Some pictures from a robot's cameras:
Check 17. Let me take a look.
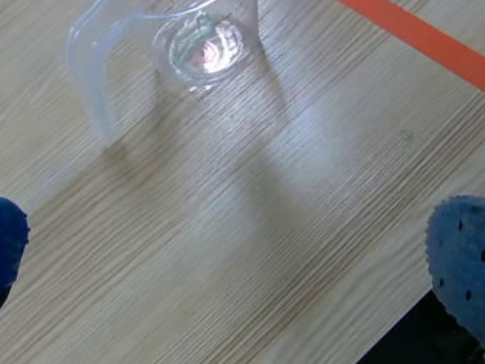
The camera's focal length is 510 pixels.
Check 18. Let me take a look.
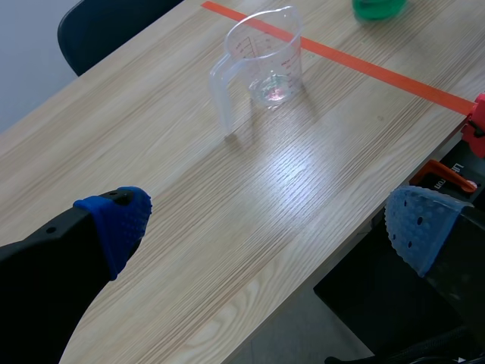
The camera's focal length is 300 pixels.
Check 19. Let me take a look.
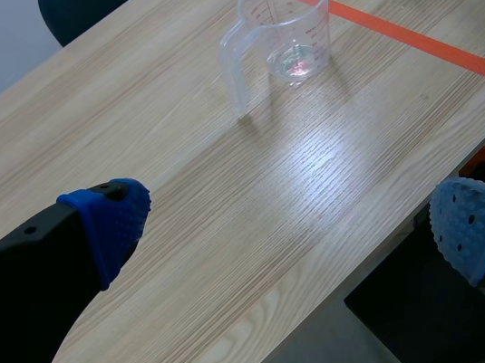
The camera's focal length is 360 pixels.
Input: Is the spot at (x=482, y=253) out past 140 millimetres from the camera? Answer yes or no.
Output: No
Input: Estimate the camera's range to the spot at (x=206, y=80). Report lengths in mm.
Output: 446 millimetres
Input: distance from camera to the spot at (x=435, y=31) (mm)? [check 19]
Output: 368 millimetres
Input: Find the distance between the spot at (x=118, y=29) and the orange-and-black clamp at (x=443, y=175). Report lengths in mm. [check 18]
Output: 686 millimetres
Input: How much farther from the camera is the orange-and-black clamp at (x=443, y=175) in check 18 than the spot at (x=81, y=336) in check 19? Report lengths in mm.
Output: 164 millimetres
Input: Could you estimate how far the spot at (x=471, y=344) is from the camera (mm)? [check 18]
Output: 371 millimetres
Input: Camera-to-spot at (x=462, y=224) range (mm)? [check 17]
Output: 100 millimetres
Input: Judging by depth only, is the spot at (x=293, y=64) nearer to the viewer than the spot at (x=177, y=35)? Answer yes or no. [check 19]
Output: Yes
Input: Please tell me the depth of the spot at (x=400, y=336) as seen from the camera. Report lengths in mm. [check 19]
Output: 437 millimetres
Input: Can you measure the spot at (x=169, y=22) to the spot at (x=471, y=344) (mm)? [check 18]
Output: 729 millimetres
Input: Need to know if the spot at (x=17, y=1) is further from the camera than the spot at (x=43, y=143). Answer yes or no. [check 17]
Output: Yes
